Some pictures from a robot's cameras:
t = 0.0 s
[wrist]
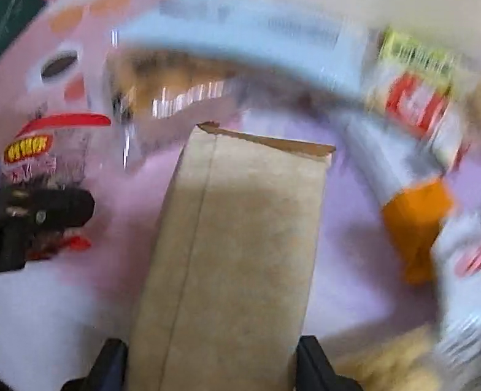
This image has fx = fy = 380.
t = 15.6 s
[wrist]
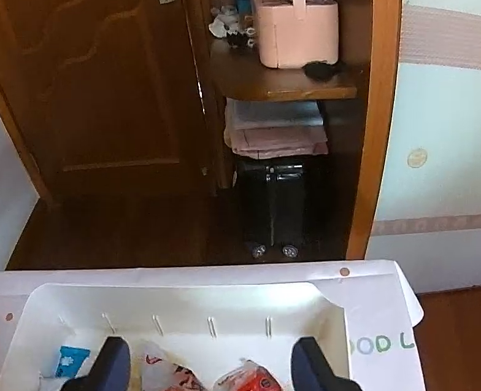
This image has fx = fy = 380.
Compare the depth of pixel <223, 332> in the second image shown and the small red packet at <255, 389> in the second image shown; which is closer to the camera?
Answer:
the small red packet at <255, 389> in the second image shown
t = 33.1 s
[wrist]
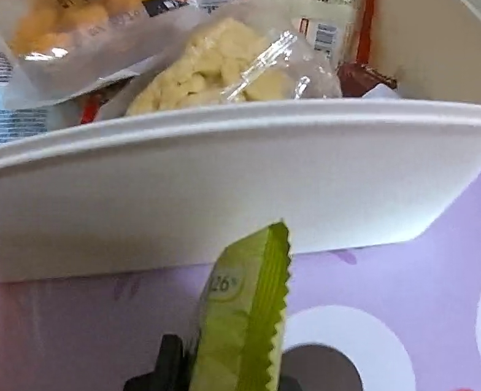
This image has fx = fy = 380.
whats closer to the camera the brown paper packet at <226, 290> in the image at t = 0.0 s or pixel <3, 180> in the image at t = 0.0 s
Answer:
the brown paper packet at <226, 290> in the image at t = 0.0 s
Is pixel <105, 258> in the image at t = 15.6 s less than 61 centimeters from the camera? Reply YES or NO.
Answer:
NO
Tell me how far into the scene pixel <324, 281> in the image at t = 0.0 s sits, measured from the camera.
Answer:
18.3 centimeters
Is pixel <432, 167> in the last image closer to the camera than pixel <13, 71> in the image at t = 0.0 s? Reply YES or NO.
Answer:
YES
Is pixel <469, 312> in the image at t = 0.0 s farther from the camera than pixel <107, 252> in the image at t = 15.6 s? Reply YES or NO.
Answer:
NO
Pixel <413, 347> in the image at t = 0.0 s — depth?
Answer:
13.4 centimeters
